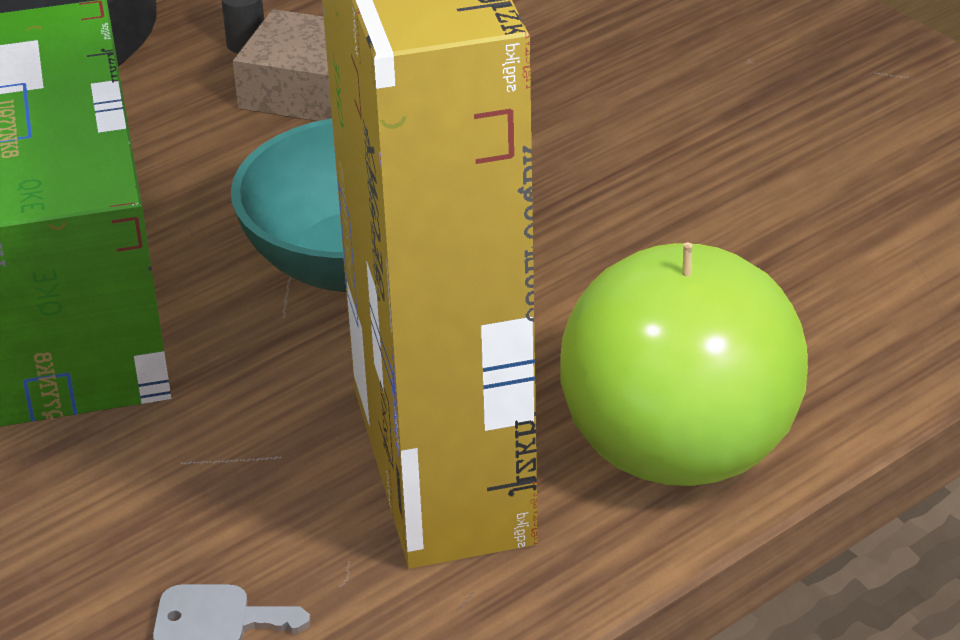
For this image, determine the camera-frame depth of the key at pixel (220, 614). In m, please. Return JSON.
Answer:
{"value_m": 0.611}
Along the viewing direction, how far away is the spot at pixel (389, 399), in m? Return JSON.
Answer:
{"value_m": 0.604}
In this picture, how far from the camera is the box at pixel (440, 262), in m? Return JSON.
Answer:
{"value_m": 0.562}
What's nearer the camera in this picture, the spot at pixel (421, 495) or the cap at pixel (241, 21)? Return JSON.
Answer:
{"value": "spot at pixel (421, 495)"}
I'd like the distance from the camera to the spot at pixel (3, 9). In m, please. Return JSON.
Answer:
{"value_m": 0.813}
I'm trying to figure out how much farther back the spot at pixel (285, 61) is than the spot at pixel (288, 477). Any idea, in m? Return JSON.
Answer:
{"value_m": 0.144}
